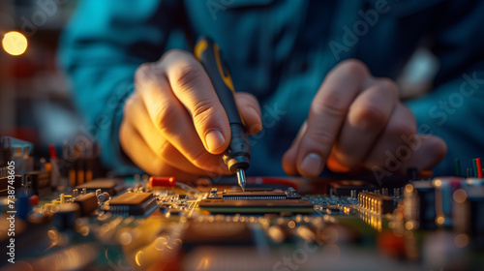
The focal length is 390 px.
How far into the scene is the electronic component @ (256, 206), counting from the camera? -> 21.7 cm
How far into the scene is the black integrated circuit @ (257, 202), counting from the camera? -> 22.2 cm
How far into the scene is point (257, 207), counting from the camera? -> 21.7 cm
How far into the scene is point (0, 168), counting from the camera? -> 25.2 cm
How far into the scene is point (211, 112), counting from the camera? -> 29.6 cm
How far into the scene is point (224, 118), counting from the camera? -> 29.2 cm
